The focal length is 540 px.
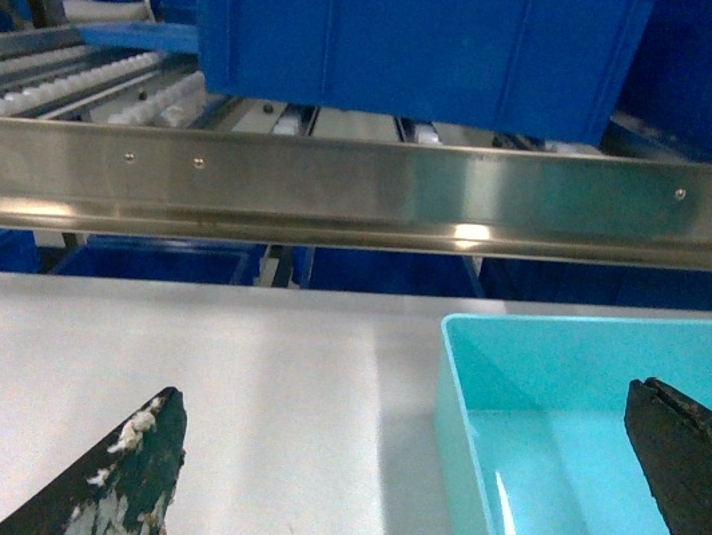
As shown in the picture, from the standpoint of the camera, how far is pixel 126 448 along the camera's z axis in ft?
0.258

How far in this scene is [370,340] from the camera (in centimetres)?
51.3

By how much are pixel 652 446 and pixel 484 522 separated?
0.201 metres

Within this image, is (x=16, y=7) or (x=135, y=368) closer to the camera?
(x=135, y=368)

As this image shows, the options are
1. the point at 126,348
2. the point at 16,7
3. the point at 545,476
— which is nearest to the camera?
the point at 545,476

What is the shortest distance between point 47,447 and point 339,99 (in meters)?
0.424

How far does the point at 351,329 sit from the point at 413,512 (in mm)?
194

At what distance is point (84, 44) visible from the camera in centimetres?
114.1

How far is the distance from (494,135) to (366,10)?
0.633ft

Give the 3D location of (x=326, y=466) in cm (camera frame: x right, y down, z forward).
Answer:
(-2.2, 14.9, 40.0)

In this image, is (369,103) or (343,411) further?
(369,103)

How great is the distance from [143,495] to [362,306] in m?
0.475

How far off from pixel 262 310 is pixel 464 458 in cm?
28.2

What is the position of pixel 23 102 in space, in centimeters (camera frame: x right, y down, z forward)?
(-40.7, -20.3, 67.0)

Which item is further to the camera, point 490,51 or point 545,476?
point 490,51

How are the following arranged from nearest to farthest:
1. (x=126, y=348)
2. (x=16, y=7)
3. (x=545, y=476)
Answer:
(x=545, y=476) < (x=126, y=348) < (x=16, y=7)

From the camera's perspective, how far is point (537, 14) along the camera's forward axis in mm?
532

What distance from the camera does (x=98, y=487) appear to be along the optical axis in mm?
72

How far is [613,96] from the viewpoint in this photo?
575 mm

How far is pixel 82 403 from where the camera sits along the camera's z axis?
1.439 feet

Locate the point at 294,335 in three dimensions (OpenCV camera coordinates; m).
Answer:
(-0.058, 0.065, 0.516)

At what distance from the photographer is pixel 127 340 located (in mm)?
499

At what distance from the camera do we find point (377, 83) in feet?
1.887
